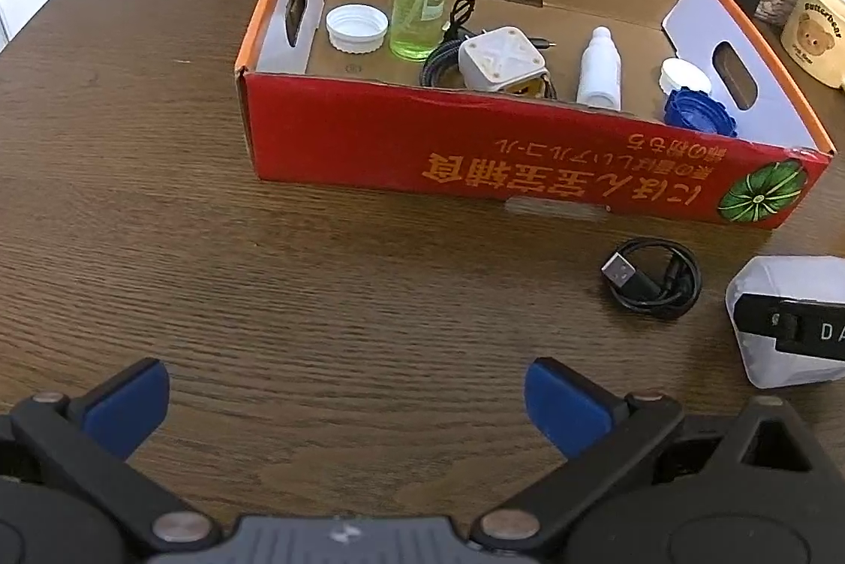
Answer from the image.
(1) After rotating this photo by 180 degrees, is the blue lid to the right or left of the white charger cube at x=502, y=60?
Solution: left
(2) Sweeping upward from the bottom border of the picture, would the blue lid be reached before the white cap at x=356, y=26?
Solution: yes
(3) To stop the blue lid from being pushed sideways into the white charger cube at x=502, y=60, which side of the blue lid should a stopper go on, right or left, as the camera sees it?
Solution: left
